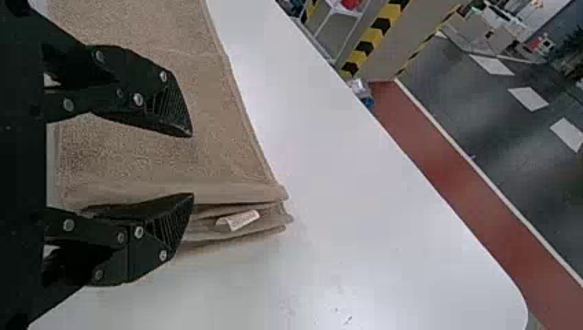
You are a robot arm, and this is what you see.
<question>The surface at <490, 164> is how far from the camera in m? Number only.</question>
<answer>2.78</answer>
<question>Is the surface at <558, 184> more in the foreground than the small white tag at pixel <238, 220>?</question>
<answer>no</answer>
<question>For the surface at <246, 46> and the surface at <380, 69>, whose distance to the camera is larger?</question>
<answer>surface at <380, 69></answer>
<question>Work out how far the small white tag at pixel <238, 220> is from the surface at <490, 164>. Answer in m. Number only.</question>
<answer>3.15</answer>
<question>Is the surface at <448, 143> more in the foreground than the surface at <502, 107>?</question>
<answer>yes</answer>
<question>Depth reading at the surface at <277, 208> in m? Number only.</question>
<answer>0.28</answer>
